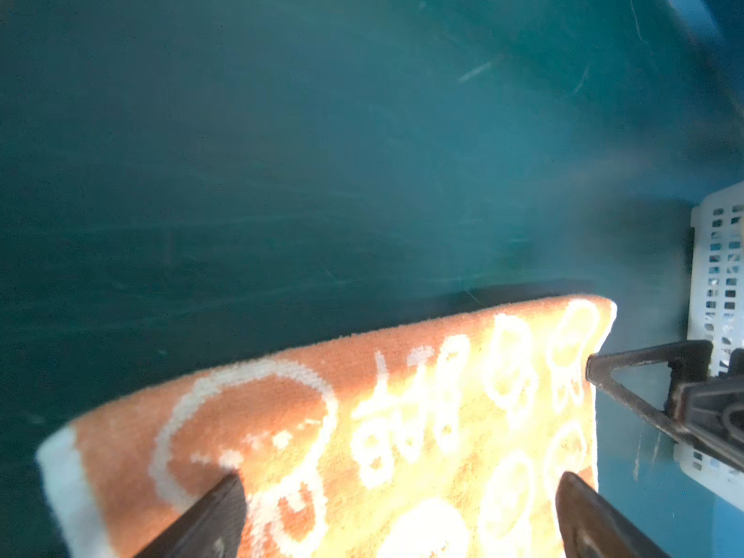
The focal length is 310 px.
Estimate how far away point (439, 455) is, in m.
0.135
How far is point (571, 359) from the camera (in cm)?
18.7
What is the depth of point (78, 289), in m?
0.074
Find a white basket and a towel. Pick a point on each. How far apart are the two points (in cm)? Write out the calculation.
White basket: pixel (738, 316), depth ≈ 27.6 cm
Towel: pixel (400, 440), depth ≈ 12.3 cm
Offset in the image plane ≈ 30.2 cm
Depth offset = 27.6 - 12.3 = 15.3 cm
Distance = √(offset in the image plane² + depth offset²) = √(30.2² + 15.3²) = 33.9 cm
